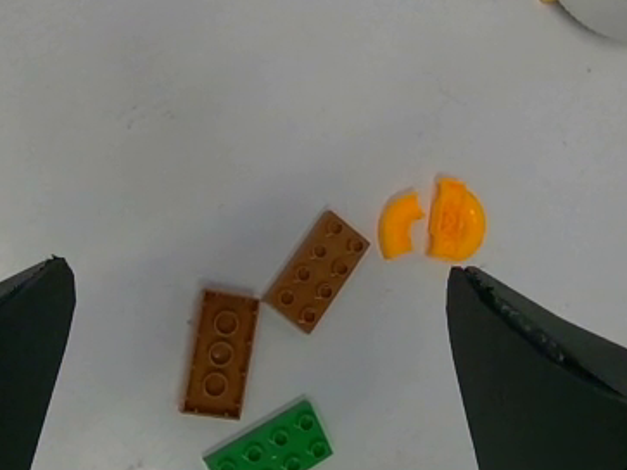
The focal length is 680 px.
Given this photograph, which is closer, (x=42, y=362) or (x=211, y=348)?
(x=42, y=362)

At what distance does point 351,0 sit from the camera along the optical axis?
1.336 ft

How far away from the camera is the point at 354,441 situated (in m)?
0.39

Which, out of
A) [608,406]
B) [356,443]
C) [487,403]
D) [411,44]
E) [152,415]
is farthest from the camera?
[411,44]

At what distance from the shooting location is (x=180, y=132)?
14.37 inches

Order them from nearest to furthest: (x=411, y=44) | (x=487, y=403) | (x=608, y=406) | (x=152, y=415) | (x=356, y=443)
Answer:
(x=608, y=406), (x=487, y=403), (x=152, y=415), (x=356, y=443), (x=411, y=44)

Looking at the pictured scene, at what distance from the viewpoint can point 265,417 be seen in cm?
37.2

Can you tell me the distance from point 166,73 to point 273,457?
0.21 meters

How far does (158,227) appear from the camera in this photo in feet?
1.17

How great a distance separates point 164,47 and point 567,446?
1.065ft

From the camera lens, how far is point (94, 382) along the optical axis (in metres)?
0.34

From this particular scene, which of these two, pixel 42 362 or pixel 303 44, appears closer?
pixel 42 362

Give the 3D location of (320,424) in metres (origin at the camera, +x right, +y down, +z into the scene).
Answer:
(0.003, 0.105, 0.383)

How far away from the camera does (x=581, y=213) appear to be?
1.500 feet

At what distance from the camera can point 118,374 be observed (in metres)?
0.35

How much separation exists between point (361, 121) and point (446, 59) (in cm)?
7.5

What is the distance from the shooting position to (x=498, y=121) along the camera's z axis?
43.9 centimetres

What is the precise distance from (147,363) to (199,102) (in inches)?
5.63

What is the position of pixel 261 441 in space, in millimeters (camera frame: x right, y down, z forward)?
(-28, 109, 363)

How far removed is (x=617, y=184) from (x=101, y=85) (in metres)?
0.35

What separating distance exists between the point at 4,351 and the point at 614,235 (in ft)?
1.43

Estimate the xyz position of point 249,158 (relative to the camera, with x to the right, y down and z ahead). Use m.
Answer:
(-0.036, -0.043, 0.378)

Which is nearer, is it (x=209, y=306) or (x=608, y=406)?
(x=608, y=406)
